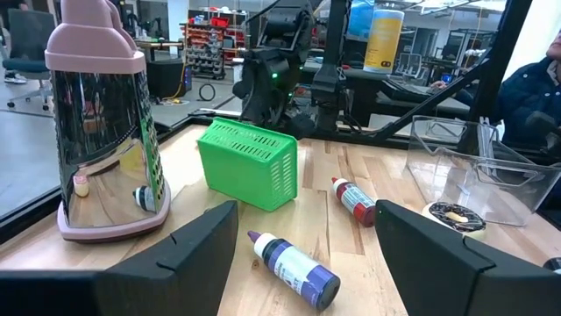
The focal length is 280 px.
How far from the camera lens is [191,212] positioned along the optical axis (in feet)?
1.291

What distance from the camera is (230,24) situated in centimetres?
454.2

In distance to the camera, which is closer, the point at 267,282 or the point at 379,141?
the point at 267,282

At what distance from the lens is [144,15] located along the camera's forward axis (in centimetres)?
432.7

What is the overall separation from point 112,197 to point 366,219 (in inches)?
12.44

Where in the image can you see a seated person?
(530, 92)

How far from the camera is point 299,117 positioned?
1.856 feet

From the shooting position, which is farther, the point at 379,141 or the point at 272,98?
the point at 379,141

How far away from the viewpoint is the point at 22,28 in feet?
10.163

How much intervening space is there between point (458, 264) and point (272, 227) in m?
0.325

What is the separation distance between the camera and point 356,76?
1.050 meters

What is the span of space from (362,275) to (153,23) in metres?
5.129

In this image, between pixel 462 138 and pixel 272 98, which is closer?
pixel 272 98

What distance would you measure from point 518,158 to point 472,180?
131 millimetres

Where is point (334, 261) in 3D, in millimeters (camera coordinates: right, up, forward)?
(60, -116, 330)

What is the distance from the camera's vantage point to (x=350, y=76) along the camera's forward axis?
1.057 meters

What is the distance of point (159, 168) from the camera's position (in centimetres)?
35.7

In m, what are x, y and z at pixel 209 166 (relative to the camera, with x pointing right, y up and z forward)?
(-0.110, -0.008, 0.428)
